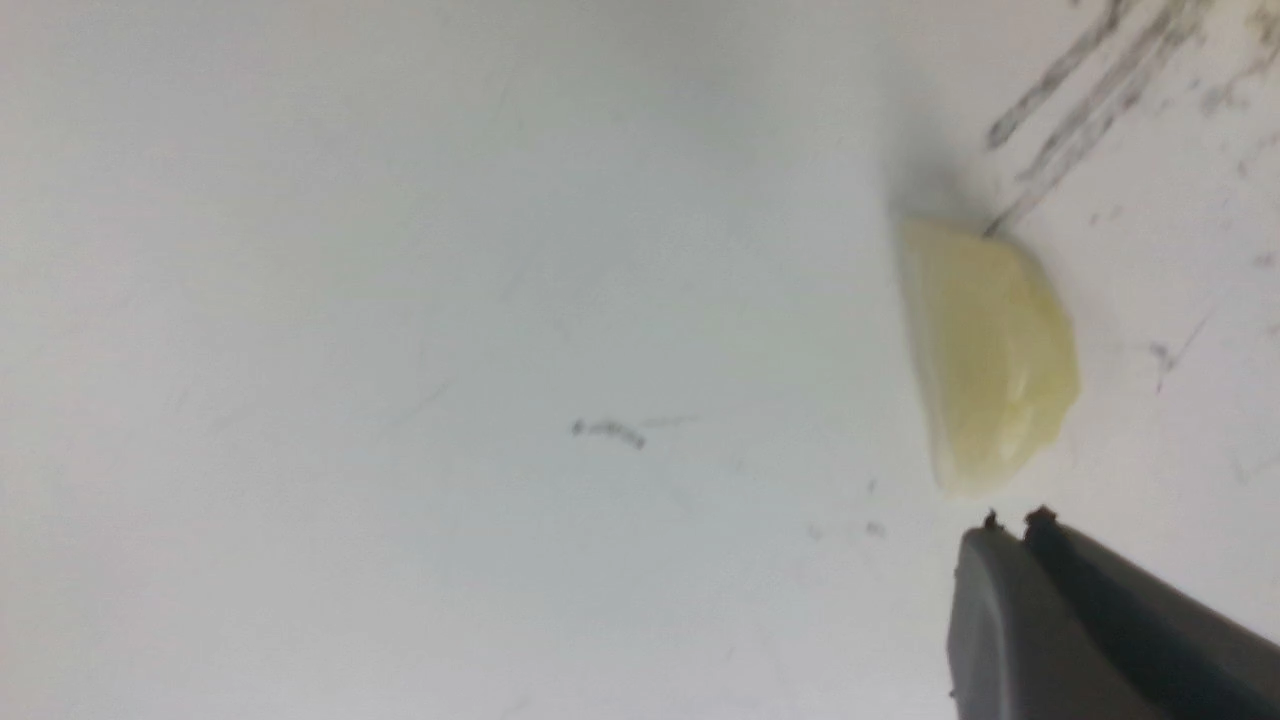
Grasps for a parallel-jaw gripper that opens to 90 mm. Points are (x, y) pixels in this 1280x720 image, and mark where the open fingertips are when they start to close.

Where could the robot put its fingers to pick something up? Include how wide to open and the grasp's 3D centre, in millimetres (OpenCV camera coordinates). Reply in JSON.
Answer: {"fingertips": [[876, 374], [1103, 339]], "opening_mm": 47, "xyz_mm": [69, -4, 191]}

